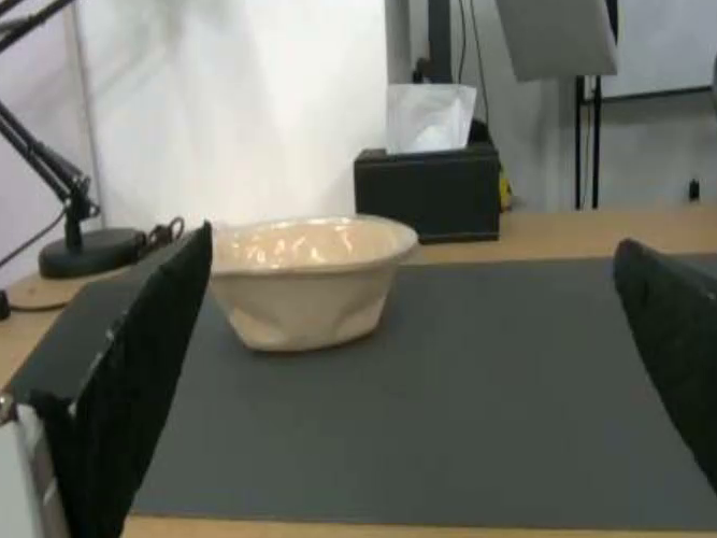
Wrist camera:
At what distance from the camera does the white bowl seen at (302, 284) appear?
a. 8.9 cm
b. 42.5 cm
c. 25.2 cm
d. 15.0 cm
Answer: b.
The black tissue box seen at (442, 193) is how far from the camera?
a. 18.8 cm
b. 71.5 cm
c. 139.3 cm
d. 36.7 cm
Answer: b.
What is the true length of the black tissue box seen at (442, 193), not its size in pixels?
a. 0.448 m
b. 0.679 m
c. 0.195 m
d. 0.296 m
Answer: c.
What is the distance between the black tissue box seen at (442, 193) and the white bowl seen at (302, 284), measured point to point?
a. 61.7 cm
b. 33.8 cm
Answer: b.
